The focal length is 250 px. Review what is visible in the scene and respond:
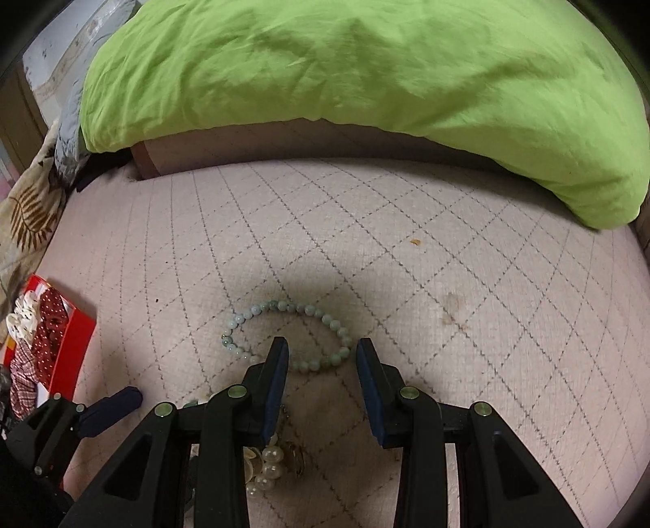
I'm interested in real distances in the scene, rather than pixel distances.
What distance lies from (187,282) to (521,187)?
318 millimetres

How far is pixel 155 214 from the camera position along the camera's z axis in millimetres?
237

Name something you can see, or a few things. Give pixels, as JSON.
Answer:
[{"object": "pale green bead bracelet", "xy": [260, 311]}]

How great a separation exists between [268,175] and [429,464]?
0.255 meters

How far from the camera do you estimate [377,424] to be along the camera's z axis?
72 mm

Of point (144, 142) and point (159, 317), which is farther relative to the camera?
point (144, 142)

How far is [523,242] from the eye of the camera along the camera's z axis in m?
0.143

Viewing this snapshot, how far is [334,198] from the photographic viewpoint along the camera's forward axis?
19.4 centimetres

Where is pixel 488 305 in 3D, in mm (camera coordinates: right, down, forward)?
(100, 14, 124)

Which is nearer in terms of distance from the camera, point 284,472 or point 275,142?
point 284,472

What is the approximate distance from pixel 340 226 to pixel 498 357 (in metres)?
0.135

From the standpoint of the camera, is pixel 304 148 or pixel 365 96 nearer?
pixel 365 96

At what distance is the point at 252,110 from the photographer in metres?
0.163

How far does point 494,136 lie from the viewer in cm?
11.5

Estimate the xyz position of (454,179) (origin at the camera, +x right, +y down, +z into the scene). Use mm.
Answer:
(124, -93, 193)

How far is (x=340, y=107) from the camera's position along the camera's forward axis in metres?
0.145

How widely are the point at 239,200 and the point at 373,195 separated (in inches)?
4.70

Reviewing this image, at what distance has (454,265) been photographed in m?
0.143
